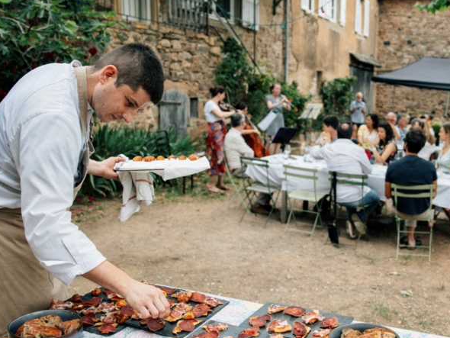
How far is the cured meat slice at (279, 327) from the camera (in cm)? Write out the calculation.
Edges: (267, 327), (291, 327)
Real span ≈ 9.4 cm
Span in pixels = 291 - 267 = 24 px
Focal length ≈ 510 px
Distance = focal length · real span / span in pixels = 510 · 9.4 / 24 = 199.8 cm
